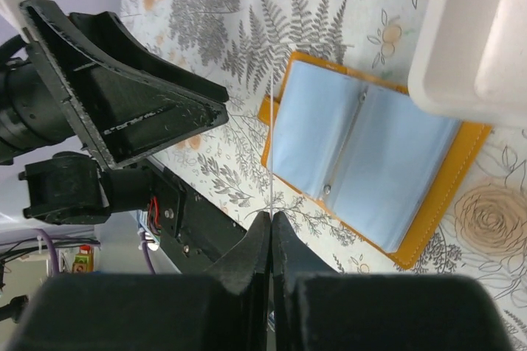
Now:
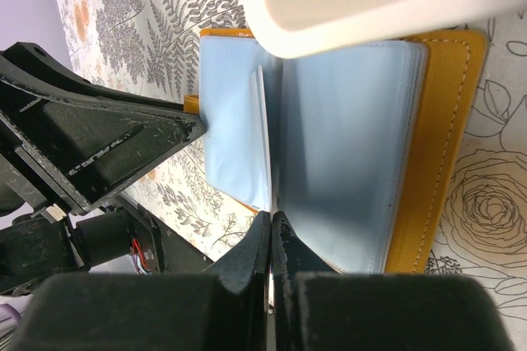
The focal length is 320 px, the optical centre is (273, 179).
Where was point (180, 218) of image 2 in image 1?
[217, 187]
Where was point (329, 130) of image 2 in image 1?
[398, 150]
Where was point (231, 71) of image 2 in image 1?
[324, 89]
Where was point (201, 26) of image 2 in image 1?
[299, 46]
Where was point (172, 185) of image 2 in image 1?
[217, 158]
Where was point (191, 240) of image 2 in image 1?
[223, 208]
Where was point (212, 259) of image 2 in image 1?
[243, 227]
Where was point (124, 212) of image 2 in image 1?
[149, 172]
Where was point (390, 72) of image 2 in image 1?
[453, 126]
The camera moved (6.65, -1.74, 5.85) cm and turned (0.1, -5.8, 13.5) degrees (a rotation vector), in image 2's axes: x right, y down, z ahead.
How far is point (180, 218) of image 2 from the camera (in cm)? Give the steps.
Match in image 1: (217, 187)
Lens distortion: small
Without the rotation = (217, 187) rotated by (-0.1, 5.8, -13.5) degrees = (253, 196)
Shift in x = 253 - 180 = 73 px
Pixels from centre = 253 - 273 = -20 px
Depth = (focal length * move right - pixels from centre * move ahead) / shift = (320 * 6.65 - (-20) * 5.85) / 73 = (2128 - (-117)) / 73 = 2245 / 73 = 30.8 cm
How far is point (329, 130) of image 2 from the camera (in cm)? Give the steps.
Match in image 1: (398, 150)
Lens distortion: small
Without the rotation = (398, 150) rotated by (-0.1, 5.8, -13.5) degrees = (426, 116)
Shift in x = 426 - 329 = 97 px
Pixels from centre = 426 - 273 = 153 px
Depth = (focal length * move right - pixels from centre * move ahead) / shift = (320 * 6.65 - 153 * 5.85) / 97 = (2128 - 895.05) / 97 = 1232.95 / 97 = 12.7 cm
